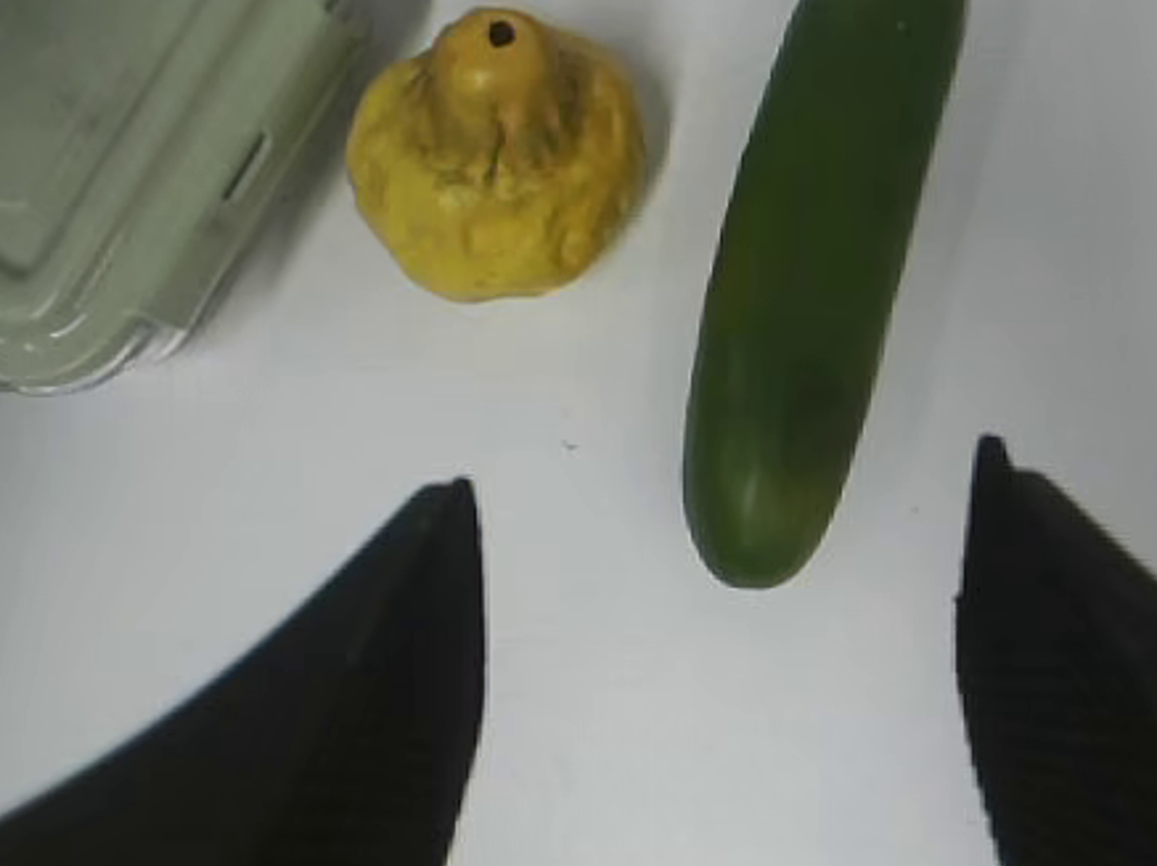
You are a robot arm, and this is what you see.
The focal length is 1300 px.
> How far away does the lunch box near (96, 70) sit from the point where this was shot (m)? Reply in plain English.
The camera is separated from the lunch box near (96, 70) by 0.307 m.
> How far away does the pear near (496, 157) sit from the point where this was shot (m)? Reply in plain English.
The camera is separated from the pear near (496, 157) by 0.290 m.
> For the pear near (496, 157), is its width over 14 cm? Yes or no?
No.
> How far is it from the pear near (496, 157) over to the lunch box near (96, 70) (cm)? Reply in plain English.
Taking depth into account, the pear near (496, 157) and the lunch box near (96, 70) are 10.0 cm apart.
